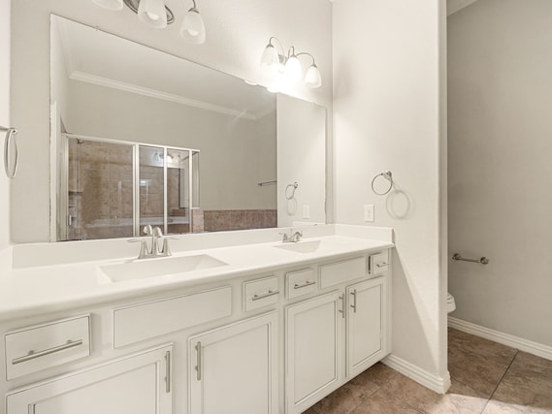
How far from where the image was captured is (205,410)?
1.00 m

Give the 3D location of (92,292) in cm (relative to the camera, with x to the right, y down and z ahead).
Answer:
(-53, 25, 80)

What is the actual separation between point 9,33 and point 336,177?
6.40 feet

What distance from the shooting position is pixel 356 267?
155cm

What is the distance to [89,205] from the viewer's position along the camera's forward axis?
1.28 meters

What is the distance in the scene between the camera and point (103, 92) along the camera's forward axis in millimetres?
1331

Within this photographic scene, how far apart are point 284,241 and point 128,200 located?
0.98 m

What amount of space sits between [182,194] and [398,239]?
55.0 inches

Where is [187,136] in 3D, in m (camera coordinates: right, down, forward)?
(-0.51, -0.41, 1.58)

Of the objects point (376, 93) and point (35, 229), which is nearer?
point (35, 229)

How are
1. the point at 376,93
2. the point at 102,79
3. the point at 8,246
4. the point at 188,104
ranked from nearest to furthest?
the point at 8,246, the point at 102,79, the point at 188,104, the point at 376,93

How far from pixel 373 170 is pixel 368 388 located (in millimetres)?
1405

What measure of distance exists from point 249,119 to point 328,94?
0.79 m

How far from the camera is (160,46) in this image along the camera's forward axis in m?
1.45

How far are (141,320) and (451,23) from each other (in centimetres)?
322

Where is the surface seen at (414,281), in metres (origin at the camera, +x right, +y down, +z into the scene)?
(0.89, 0.48, 1.68)

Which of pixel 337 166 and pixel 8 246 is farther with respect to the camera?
pixel 337 166

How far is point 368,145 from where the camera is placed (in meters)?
1.93

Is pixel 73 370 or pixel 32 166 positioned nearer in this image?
pixel 73 370

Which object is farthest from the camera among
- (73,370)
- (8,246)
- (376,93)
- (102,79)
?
(376,93)

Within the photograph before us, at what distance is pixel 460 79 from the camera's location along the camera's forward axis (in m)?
2.29

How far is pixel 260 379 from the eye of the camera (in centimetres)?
114

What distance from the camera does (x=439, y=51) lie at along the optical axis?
155 cm
